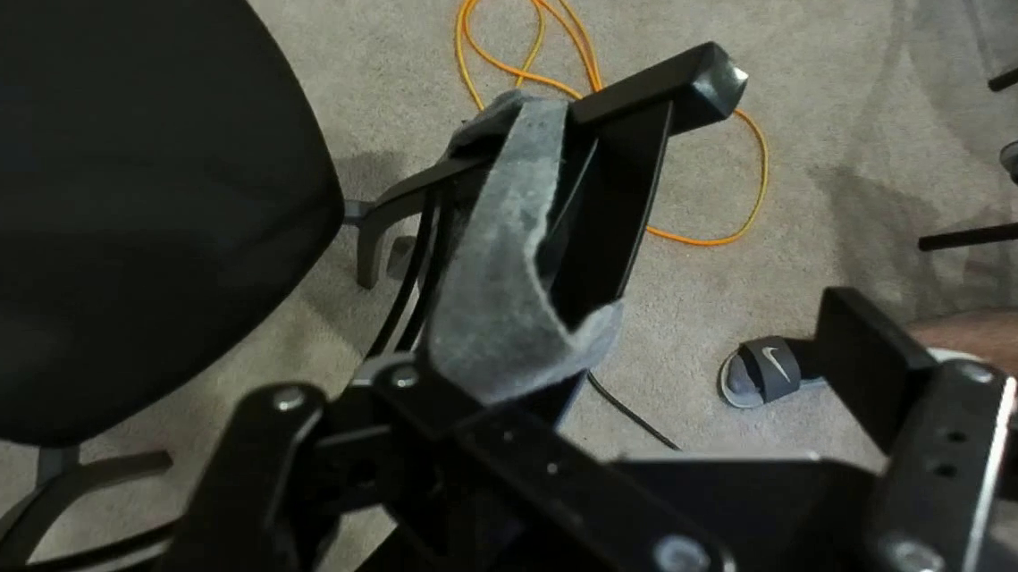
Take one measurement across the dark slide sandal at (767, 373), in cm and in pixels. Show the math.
Real size ~ 11.5 cm
Opposite edges: (756, 340), (776, 399)
Apparent size = sqrt((776 - 756)**2 + (399 - 340)**2) = 62 px
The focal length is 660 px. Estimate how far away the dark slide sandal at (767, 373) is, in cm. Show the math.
Distance = focal length * real size / apparent size = 660 * 11.5 / 62 = 122.4 cm
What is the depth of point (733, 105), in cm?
27.2
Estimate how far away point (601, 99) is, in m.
0.323
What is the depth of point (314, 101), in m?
1.116
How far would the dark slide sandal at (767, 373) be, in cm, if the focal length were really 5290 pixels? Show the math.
Distance = focal length * real size / apparent size = 5290 * 11.5 / 62 = 981.2 cm
